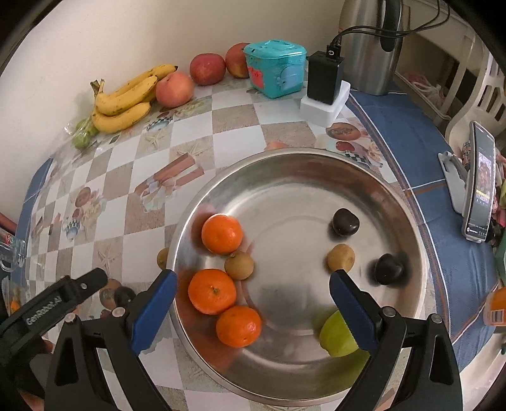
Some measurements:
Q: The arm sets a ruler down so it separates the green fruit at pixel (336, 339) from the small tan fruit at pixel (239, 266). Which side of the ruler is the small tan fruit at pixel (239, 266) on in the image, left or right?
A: left
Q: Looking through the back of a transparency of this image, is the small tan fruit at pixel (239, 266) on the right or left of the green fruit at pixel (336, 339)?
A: right
